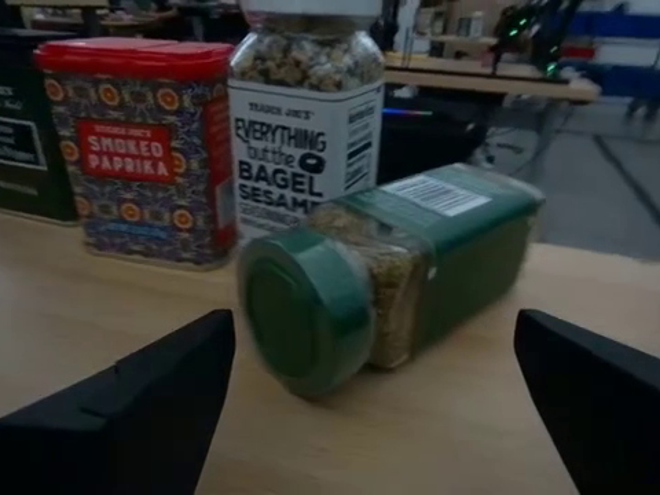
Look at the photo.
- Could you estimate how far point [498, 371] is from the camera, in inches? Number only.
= 5.4
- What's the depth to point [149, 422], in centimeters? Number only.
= 6.7
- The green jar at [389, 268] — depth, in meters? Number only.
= 0.118
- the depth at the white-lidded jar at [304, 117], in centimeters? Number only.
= 13.6
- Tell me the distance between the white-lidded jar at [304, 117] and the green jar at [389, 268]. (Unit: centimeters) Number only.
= 5.4
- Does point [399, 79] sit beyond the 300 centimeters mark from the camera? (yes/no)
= No
